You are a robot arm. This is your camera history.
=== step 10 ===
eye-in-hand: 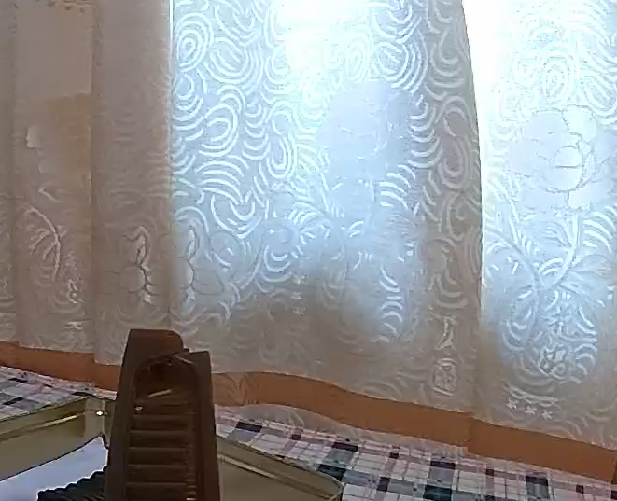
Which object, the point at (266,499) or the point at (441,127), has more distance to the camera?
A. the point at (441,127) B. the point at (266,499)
A
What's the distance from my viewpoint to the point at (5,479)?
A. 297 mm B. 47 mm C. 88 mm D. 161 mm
A
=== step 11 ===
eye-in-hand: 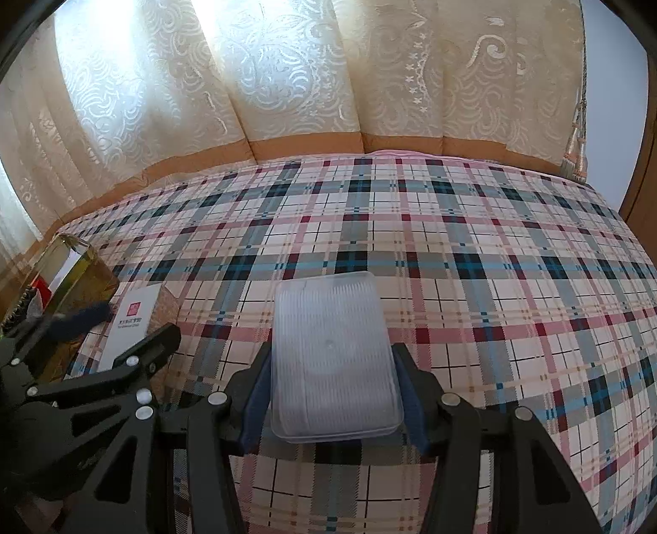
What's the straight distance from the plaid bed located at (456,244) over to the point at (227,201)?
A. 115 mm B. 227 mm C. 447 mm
B
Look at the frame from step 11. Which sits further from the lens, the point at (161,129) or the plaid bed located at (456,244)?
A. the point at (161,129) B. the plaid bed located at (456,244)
A
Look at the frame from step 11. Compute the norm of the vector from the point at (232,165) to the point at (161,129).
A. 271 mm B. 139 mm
B
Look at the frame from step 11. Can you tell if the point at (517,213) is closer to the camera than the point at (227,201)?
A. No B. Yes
B
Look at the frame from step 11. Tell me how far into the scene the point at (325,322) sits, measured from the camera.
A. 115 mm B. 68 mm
A
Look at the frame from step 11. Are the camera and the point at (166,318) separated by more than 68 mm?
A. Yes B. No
A
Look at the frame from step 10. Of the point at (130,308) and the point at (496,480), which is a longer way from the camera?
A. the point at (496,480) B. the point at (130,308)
B
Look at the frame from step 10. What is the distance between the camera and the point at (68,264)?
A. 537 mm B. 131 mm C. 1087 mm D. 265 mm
A
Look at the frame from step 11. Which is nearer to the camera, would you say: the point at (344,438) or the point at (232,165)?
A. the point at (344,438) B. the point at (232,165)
A
